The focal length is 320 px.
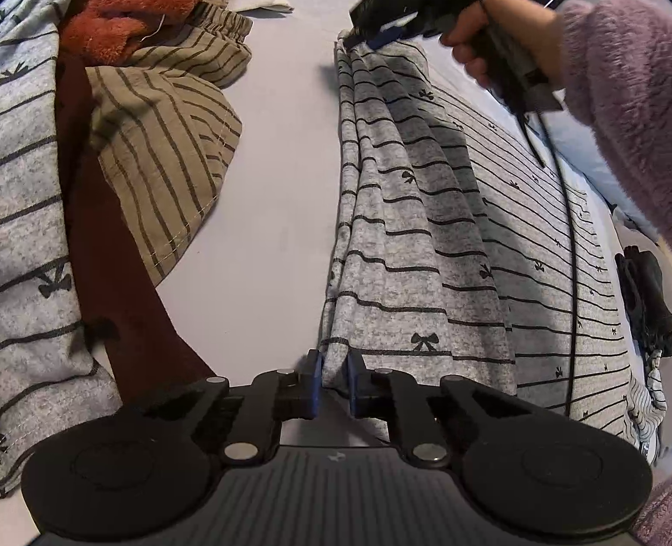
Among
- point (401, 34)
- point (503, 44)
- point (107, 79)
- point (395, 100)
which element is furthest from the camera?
point (395, 100)

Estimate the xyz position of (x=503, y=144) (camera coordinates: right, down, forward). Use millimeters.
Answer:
(253, -197, 411)

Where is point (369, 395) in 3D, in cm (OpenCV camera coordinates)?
(1.0, 3.7, 9.3)

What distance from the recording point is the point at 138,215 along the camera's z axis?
0.139 meters

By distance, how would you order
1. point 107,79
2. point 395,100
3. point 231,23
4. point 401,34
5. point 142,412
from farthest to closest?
1. point 395,100
2. point 401,34
3. point 231,23
4. point 107,79
5. point 142,412

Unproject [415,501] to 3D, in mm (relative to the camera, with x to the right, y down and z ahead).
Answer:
(14, 40, 44)

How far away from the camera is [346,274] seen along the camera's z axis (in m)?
0.184

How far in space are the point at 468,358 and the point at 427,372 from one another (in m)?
0.060

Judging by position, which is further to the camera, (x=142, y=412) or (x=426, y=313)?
(x=426, y=313)

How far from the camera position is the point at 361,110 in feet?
0.884

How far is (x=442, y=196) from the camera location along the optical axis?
0.249 meters

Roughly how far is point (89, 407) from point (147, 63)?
0.204 m

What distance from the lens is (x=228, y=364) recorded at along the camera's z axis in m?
0.153

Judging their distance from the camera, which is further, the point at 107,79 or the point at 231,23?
the point at 231,23

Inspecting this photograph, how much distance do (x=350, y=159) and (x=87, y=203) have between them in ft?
0.621

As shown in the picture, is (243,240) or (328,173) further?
(328,173)

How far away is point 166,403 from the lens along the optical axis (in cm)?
7.4

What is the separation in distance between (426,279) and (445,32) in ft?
0.690

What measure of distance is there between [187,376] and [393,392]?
0.096m

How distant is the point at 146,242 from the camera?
0.457ft

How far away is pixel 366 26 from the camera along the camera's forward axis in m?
0.226

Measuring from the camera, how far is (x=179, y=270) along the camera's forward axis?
15.8cm

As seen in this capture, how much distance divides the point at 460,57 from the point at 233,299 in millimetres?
247
